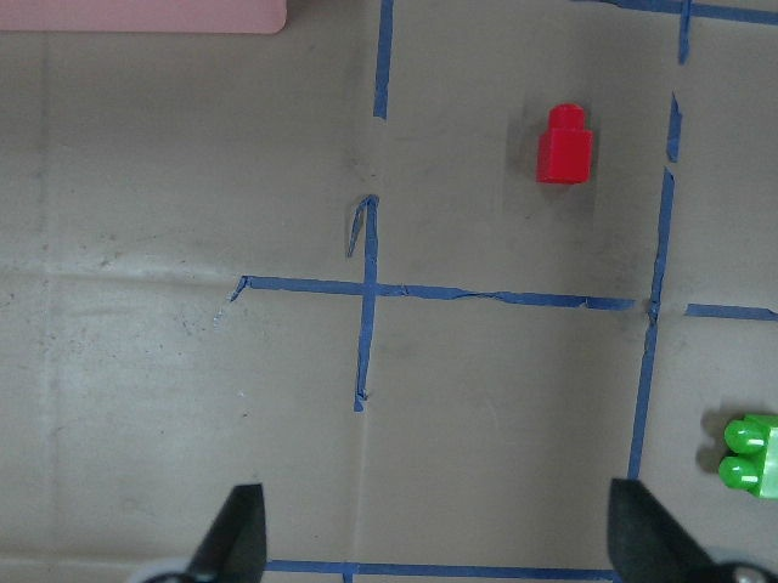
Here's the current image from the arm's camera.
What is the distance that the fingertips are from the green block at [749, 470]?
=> That's about 42.4cm.
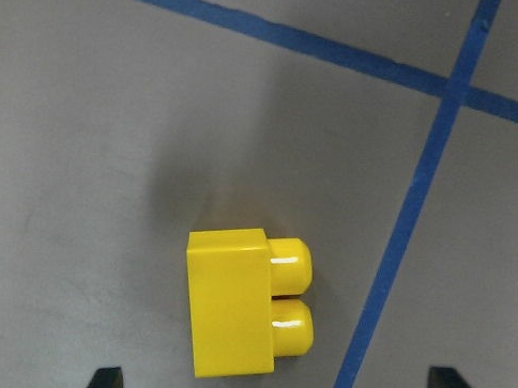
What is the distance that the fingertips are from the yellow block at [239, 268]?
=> That's about 6.6cm.
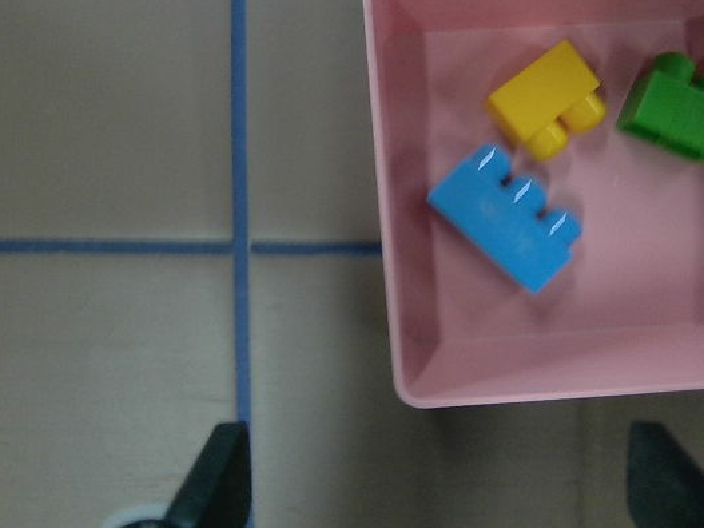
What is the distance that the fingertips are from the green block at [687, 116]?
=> That's about 31.7cm.
